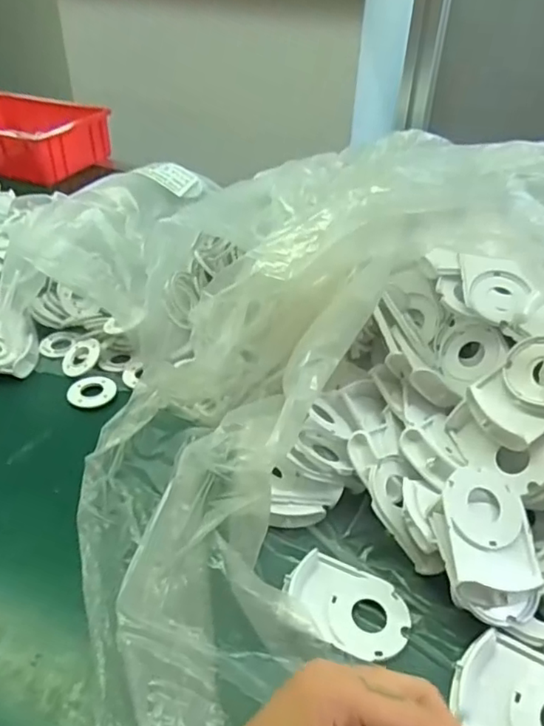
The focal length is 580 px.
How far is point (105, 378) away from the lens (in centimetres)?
57.8

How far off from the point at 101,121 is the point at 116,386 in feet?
2.442

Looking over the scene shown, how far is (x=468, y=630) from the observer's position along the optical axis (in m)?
0.368

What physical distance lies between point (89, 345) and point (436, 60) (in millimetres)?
596

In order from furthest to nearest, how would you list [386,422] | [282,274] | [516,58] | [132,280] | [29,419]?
1. [516,58]
2. [132,280]
3. [29,419]
4. [386,422]
5. [282,274]

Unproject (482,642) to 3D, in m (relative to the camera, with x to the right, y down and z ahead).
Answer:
(0.126, 0.168, 0.347)

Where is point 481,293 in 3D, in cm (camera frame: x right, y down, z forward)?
(17.4, -5.7, 48.0)

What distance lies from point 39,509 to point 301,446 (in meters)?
0.208

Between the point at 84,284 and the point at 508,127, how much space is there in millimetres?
1879

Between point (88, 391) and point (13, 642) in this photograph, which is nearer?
point (13, 642)

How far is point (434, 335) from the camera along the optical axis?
52.2 cm

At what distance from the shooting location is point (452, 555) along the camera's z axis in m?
0.354

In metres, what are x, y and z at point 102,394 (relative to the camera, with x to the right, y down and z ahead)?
(-0.163, 0.030, 0.555)

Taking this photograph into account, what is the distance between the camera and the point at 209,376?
476mm

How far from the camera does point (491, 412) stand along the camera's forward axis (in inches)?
16.14

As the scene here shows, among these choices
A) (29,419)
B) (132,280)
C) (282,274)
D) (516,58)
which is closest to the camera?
(282,274)

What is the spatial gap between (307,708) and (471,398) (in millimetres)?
257

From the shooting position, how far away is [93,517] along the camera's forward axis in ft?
1.398

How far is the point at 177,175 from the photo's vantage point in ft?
2.232

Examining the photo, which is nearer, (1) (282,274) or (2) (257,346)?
(1) (282,274)

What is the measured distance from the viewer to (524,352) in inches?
16.44

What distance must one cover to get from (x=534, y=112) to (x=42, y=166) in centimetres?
164.9

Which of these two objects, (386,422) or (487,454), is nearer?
(487,454)
